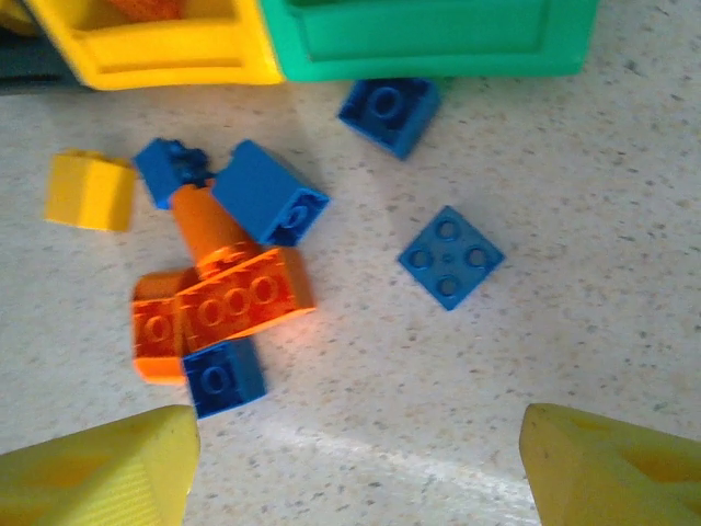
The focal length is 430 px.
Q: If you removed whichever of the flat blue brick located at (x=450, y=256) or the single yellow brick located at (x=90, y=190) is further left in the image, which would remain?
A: the flat blue brick
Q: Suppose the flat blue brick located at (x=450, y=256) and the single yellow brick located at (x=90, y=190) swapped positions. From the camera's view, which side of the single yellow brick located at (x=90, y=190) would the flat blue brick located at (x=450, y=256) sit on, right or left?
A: left
